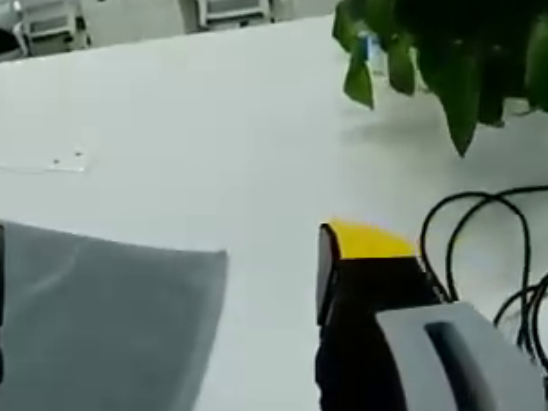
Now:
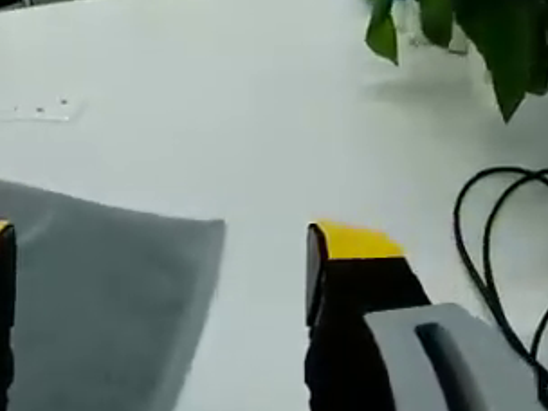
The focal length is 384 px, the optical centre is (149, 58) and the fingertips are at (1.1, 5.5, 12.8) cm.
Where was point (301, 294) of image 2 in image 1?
[312, 295]
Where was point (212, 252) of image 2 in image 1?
[217, 279]
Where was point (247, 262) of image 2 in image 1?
[248, 285]
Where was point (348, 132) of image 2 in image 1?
[329, 172]
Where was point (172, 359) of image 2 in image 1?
[187, 374]
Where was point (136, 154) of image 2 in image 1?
[146, 199]
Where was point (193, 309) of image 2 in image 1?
[203, 329]
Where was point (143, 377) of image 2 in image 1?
[162, 391]
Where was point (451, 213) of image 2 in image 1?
[418, 236]
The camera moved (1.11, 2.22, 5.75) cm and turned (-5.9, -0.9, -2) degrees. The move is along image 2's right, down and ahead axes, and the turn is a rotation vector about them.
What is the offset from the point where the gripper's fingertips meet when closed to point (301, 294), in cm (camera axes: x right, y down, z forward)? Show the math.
Match in image 1: (312, 295)
Lens distortion: too large to triangulate
Depth by eye ~ 18.7 cm
Right of the camera ~ 9.2 cm
Down from the camera ~ 14.4 cm
From the fingertips = (right, down, depth) - fingertips = (9.2, 14.4, 18.7) - (1.1, 5.5, 12.8) = (8.1, 8.9, 5.9) cm
Would closing now pinch that exact spot? no
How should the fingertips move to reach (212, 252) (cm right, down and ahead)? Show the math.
Match in image 1: (217, 279)
Lens distortion: too large to triangulate
Depth by eye ~ 23.6 cm
Right of the camera ~ 4.3 cm
Down from the camera ~ 13.3 cm
From the fingertips = (right, down, depth) - fingertips = (4.3, 13.3, 23.6) - (1.1, 5.5, 12.8) = (3.2, 7.8, 10.8) cm
Would closing now pinch that exact spot? no
